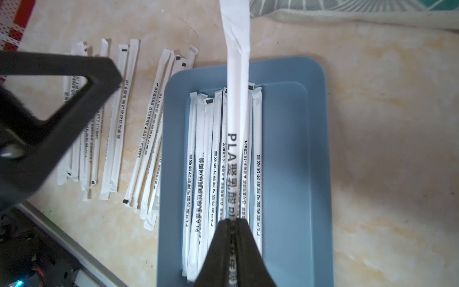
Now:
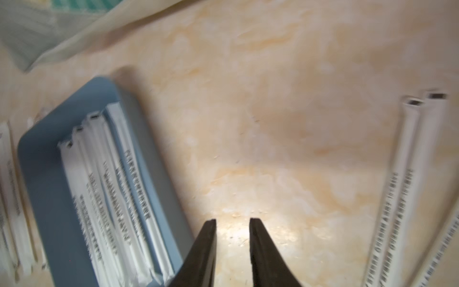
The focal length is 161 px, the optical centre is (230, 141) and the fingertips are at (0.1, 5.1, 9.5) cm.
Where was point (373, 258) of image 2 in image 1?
out of view
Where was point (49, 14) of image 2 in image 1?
out of view
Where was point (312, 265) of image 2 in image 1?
out of view
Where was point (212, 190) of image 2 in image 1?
[359, 233]
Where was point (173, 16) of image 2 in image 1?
[392, 29]
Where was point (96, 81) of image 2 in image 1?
[298, 60]
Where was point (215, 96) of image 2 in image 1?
[408, 140]
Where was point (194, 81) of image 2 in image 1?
[389, 110]
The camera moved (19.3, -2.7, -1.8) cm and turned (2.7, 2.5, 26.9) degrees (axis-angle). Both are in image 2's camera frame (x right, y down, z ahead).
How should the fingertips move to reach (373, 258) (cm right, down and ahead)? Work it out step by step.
Same point in image 1: out of view, so can't triangulate
Estimated depth ~ 16.2 cm
Right of the camera ~ 14.5 cm
Down from the camera ~ 11.0 cm
From the fingertips = (right, down, depth) - fingertips = (14.5, 11.0, 16.2) - (0.1, 5.1, 9.5) = (14.4, 5.9, 6.7) cm
Is that point where the fingertips would close? no
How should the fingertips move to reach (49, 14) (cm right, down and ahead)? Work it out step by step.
Same point in image 1: out of view, so can't triangulate
Estimated depth ~ 13.9 cm
Right of the camera ~ -15.7 cm
Down from the camera ~ -10.3 cm
From the fingertips = (right, down, depth) - fingertips = (-15.7, -10.3, 13.9) - (0.1, 5.1, 9.5) = (-15.8, -15.4, 4.4) cm
Is that point where the fingertips would close? no
